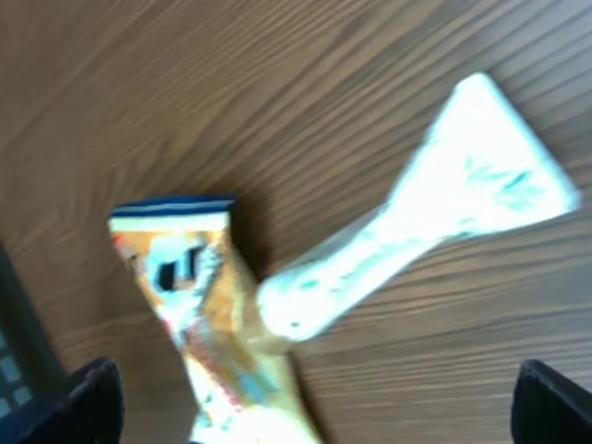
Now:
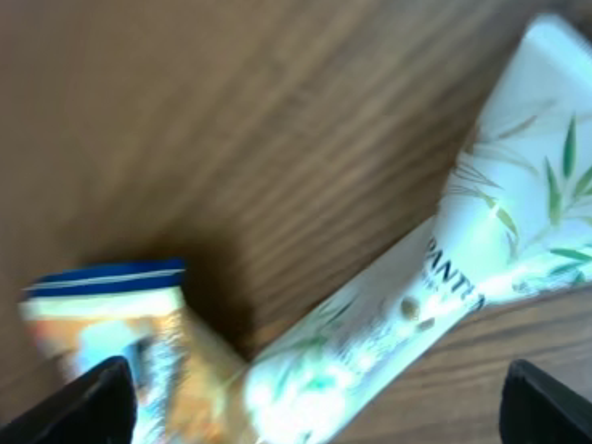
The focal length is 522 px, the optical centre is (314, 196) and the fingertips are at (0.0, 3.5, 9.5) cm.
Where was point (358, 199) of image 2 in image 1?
[357, 174]
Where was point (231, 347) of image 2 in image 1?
[251, 275]
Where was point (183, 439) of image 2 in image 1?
[209, 325]
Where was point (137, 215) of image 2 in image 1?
[201, 168]
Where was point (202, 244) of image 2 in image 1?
[245, 194]
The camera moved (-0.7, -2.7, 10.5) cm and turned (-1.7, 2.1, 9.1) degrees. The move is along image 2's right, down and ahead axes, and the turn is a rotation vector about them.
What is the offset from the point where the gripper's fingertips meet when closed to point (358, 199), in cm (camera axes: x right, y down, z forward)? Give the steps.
Same point in image 1: (357, 174)
Lens distortion: small
With the camera's turn undone = (357, 174) rotated by (1.7, -2.1, -9.1) degrees = (333, 154)
Disparity in y = 154 - 199 = -45 px
Pixels from centre = 154 - 196 = -42 px
Depth = (focal length * move down - pixels from centre * move ahead) / disparity = (522 * (-2.7) - (-42) * 10.5) / (-45) = (-1409.4 - (-441)) / (-45) = -968.4 / (-45) = 21.5 cm
Right of the camera = (x - centre x) * depth / focal length = (358 - 314) * 21.5 / 522 = 1.8 cm
Down from the camera = (y - centre y) * depth / focal length = (199 - 196) * 21.5 / 522 = 0.1 cm
From the fingertips = (right, down, depth) - fingertips = (1.8, 0.1, 21.5) - (0.0, 3.5, 9.5) = (1.8, -3.4, 12.0) cm
Between the fingers? no
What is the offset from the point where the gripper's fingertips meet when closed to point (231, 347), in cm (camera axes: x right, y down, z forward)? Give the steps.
Same point in image 1: (251, 275)
Lens distortion: small
With the camera's turn undone = (251, 275) rotated by (1.7, -2.1, -9.1) degrees = (244, 270)
Disparity in y = 270 - 347 = -77 px
Pixels from centre = 270 - 196 = 74 px
Depth = (focal length * move down - pixels from centre * move ahead) / disparity = (522 * (-2.7) - 74 * 10.5) / (-77) = (-1409.4 - 777) / (-77) = -2186.4 / (-77) = 28.4 cm
Right of the camera = (x - centre x) * depth / focal length = (231 - 314) * 28.4 / 522 = -4.5 cm
Down from the camera = (y - centre y) * depth / focal length = (347 - 196) * 28.4 / 522 = 8.2 cm
From the fingertips = (right, down, depth) - fingertips = (-4.5, 8.2, 28.4) - (0.0, 3.5, 9.5) = (-4.5, 4.7, 18.9) cm
Between the fingers? no
